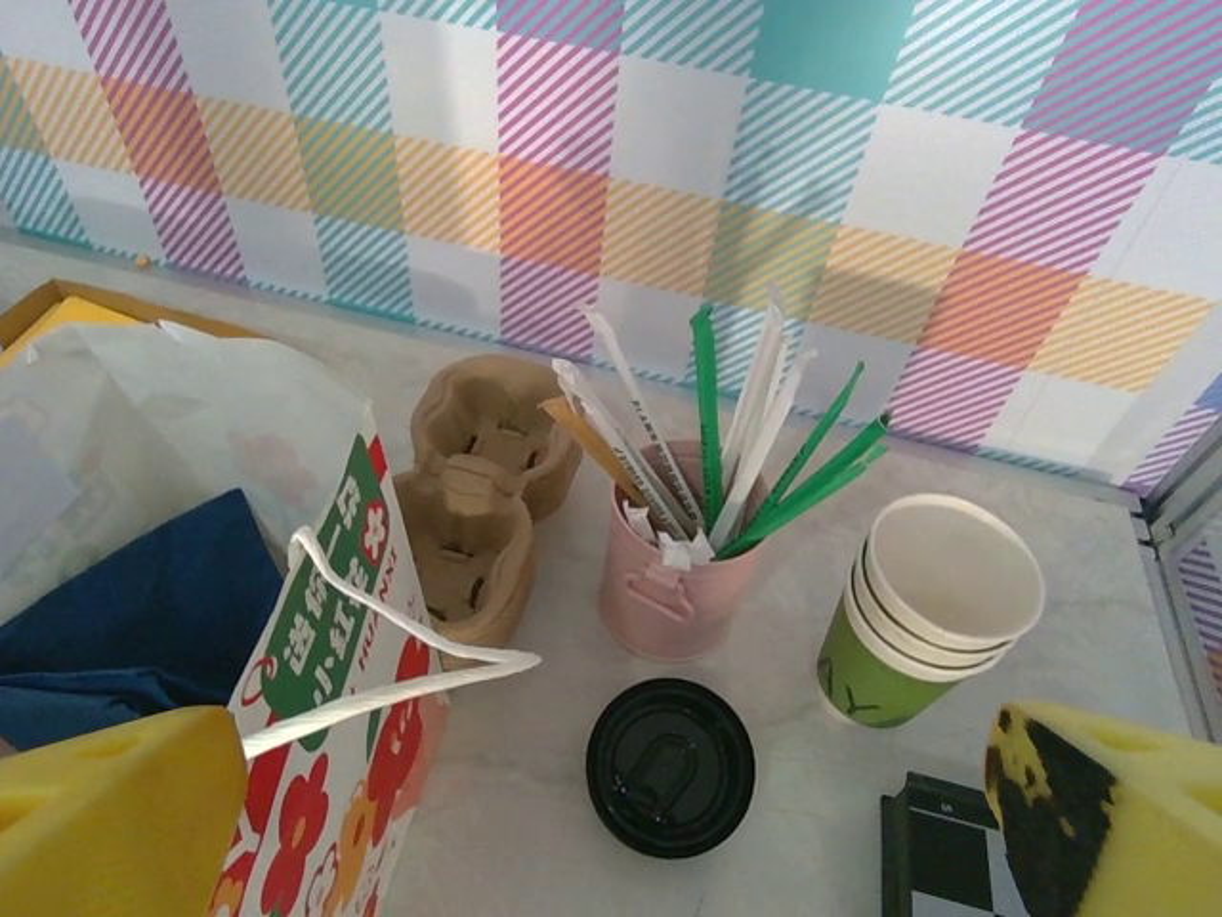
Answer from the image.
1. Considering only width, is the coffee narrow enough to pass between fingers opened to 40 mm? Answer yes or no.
no
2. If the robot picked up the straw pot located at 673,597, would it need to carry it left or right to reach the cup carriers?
left
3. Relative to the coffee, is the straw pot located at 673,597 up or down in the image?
up
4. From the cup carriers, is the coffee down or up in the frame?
down
